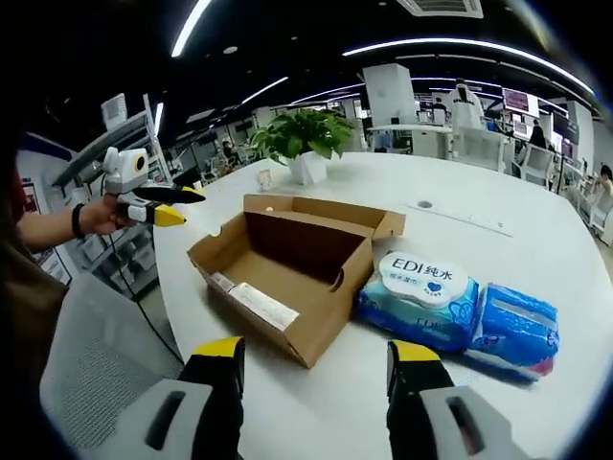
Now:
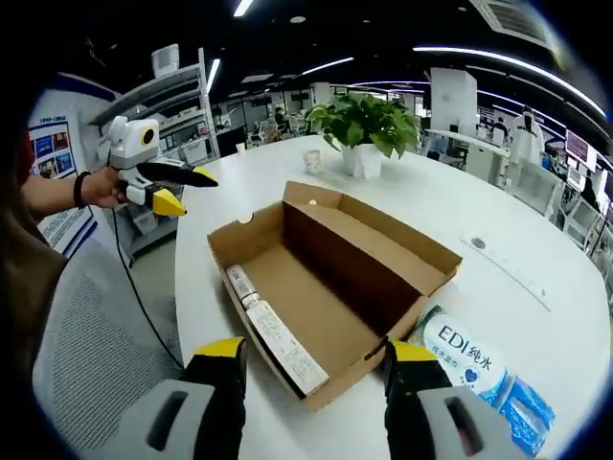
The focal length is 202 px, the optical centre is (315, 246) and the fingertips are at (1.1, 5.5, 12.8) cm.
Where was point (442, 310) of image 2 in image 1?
[394, 251]
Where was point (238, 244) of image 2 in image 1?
[215, 254]
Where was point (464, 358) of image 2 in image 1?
[422, 276]
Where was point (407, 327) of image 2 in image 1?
[364, 268]
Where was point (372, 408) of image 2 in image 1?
[360, 352]
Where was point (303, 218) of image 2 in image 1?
[262, 219]
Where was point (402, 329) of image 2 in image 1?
[359, 269]
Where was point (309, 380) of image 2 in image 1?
[287, 322]
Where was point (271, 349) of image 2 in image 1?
[254, 311]
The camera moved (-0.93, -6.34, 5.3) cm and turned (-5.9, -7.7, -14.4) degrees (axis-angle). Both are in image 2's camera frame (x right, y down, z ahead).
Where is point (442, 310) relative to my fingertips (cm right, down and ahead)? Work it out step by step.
Match in image 1: (394, 251)
Lens distortion: too large to triangulate
Depth ≈ 19.5 cm
Right of the camera ≈ 15.0 cm
Down from the camera ≈ 7.5 cm
Offset = (right, down, depth) − fingertips = (15.0, 7.5, 19.5) − (1.1, 5.5, 12.8) = (13.9, 2.0, 6.7) cm
Would closing now pinch that exact spot? no
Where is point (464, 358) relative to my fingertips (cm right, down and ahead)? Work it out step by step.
Match in image 1: (422, 276)
Lens distortion: too large to triangulate
Depth ≈ 13.3 cm
Right of the camera ≈ 14.3 cm
Down from the camera ≈ 10.8 cm
Offset = (right, down, depth) − fingertips = (14.3, 10.8, 13.3) − (1.1, 5.5, 12.8) = (13.2, 5.3, 0.5) cm
Would closing now pinch that exact spot? no
